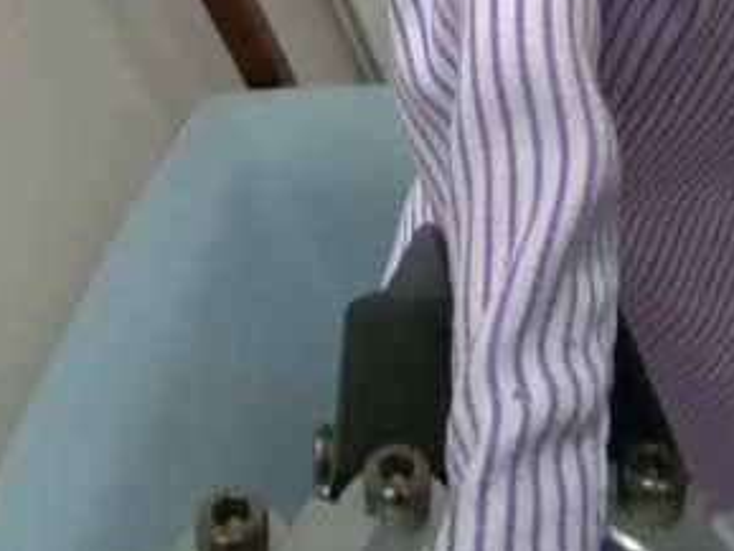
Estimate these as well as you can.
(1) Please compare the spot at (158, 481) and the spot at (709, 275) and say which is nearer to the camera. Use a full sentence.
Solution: Of the spot at (158, 481) and the spot at (709, 275), the lower depth value goes to the spot at (709, 275).
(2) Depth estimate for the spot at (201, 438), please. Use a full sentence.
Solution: The estimated depth of the spot at (201, 438) from the camera is 60.8 cm.
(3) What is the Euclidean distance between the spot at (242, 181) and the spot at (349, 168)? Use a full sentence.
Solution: The spot at (242, 181) and the spot at (349, 168) are 9.3 cm apart.
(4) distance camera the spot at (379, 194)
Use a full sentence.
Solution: The spot at (379, 194) appears at a camera distance of 72.2 cm.
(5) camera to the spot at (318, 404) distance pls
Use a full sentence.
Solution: The estimated depth of the spot at (318, 404) from the camera is 71.8 cm.
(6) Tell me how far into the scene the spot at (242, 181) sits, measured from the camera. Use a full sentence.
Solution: Seen from the camera, the spot at (242, 181) lies at a depth of 71.5 cm.
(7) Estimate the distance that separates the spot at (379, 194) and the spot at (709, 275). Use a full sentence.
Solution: The distance of the spot at (379, 194) from the spot at (709, 275) is about 55.9 cm.
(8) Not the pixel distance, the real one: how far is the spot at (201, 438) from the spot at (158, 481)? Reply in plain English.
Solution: Straight-line distance, the spot at (201, 438) to the spot at (158, 481): 4.8 cm.
